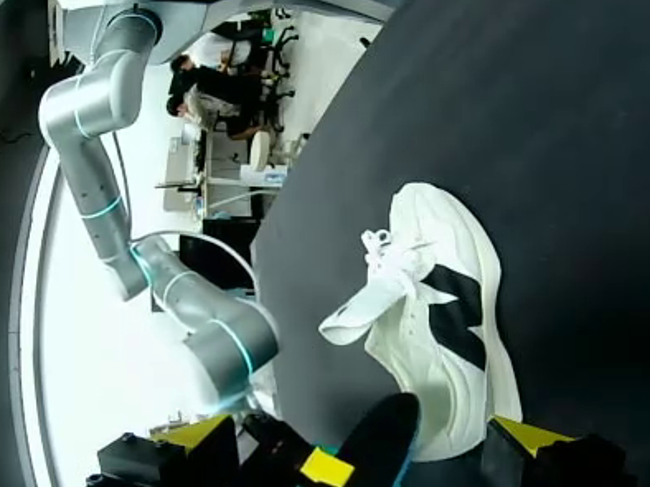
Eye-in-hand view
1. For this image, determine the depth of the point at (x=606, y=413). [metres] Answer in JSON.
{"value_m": 0.190}
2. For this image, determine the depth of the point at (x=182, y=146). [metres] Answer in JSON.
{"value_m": 3.674}
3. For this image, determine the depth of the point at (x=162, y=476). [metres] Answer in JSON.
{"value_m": 0.059}
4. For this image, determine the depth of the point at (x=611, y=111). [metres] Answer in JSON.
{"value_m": 0.202}
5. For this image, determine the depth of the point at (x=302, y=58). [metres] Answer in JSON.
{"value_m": 3.131}
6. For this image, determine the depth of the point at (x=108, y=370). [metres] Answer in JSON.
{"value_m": 2.555}
